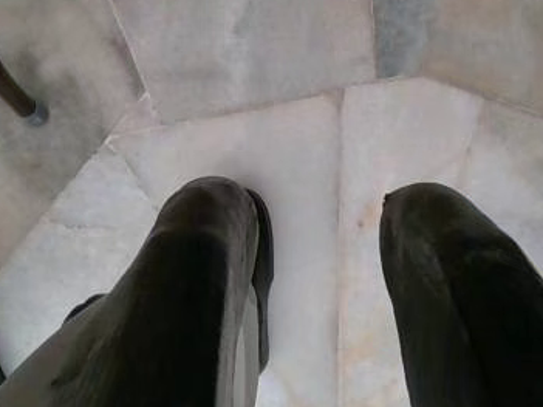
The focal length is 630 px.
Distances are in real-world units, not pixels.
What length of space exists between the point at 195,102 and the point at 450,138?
0.268 meters

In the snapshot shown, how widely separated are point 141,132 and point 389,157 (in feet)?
0.846

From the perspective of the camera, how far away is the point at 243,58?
24.82 inches

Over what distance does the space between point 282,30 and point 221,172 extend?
16.0 centimetres

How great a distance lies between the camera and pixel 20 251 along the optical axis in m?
0.643

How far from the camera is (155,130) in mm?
635

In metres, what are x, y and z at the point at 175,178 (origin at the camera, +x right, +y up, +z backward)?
(-0.100, 0.026, -0.641)

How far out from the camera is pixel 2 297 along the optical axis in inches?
25.50

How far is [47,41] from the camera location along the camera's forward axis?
622mm

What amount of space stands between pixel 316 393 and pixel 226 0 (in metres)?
0.422

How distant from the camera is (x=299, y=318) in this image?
65.9cm

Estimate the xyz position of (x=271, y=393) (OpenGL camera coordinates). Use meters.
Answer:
(-0.001, -0.201, -0.666)

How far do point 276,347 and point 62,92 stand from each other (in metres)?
0.346

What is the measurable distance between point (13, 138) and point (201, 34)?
22.1 cm

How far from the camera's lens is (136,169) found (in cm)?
63.8

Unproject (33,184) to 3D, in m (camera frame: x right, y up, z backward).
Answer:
(-0.247, 0.020, -0.636)

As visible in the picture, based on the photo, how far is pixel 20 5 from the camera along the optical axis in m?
0.616

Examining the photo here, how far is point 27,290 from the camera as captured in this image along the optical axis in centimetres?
64.7
